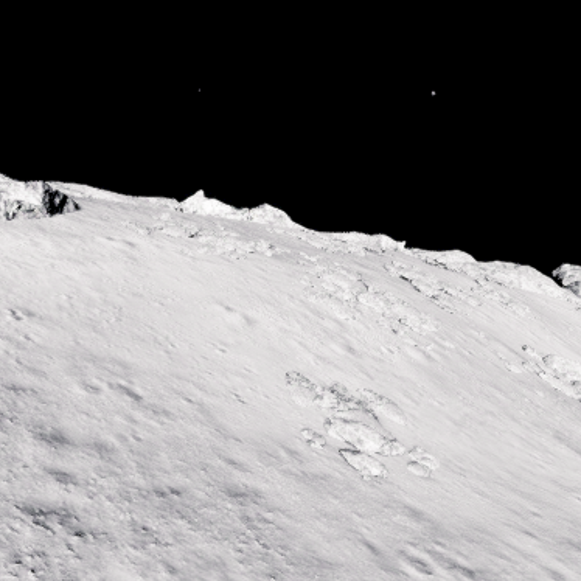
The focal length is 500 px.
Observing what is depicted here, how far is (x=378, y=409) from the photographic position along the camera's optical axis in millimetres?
18296

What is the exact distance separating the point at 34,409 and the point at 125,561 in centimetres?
473

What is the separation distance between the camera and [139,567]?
338 inches

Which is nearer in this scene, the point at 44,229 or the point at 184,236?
the point at 44,229

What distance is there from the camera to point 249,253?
99.7 feet

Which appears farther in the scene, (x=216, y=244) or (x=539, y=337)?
(x=539, y=337)

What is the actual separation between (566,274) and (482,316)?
4437 cm

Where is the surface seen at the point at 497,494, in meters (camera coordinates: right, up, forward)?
(6.21, -6.07, 15.89)

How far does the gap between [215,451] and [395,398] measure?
9147mm

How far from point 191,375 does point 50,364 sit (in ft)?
13.9

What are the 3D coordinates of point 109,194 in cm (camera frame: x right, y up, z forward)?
(-1443, 766, 3847)

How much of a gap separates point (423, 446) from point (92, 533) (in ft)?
37.0

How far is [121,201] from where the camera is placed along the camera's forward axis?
125 feet

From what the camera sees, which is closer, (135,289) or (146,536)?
(146,536)

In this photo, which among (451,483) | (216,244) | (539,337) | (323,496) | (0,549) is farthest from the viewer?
(539,337)

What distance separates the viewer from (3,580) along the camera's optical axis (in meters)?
7.38

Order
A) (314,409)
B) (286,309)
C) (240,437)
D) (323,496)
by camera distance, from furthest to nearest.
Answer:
(286,309)
(314,409)
(240,437)
(323,496)

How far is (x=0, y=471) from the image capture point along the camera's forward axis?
31.0 ft

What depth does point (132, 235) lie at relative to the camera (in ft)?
91.1

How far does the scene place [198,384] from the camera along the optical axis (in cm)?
1575

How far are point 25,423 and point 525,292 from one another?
180 feet

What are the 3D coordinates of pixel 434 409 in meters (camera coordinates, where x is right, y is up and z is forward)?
(5.52, -4.51, 20.01)

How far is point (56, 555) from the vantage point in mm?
8181
